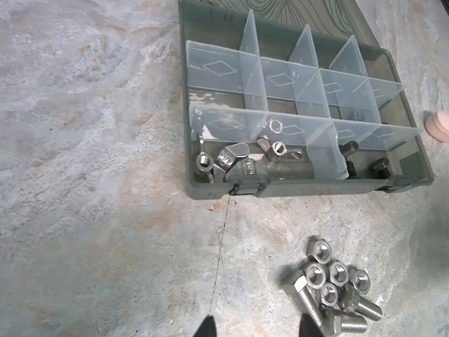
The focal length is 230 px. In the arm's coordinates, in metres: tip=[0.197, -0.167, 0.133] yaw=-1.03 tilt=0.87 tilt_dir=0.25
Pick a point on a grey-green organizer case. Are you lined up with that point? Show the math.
Grey-green organizer case: pixel (211, 24)
Where the gripper would land if it went straight down: (209, 303)
Gap right in the picture ≈ -0.022 m
Gap up in the picture ≈ 0.279 m
Picture right, in the arm's axes = (cos(yaw), sin(yaw)) = (cos(-1.03), sin(-1.03)) = (0.515, -0.857)
Picture up, in the arm's axes = (-sin(yaw), cos(yaw)) = (0.857, 0.515)
Move = gap right × picture right + gap up × picture up = -0.022 × (0.515, -0.857) + 0.279 × (0.857, 0.515) = (0.228, 0.163) m
Target = tip + move = (0.197, -0.167) + (0.228, 0.163) = (0.425, -0.004) m
Distance to move = √(0.228² + 0.163²) = 0.280 m
Lined up (within 0.02 m)? 0.280 ≥ 0.02, so no
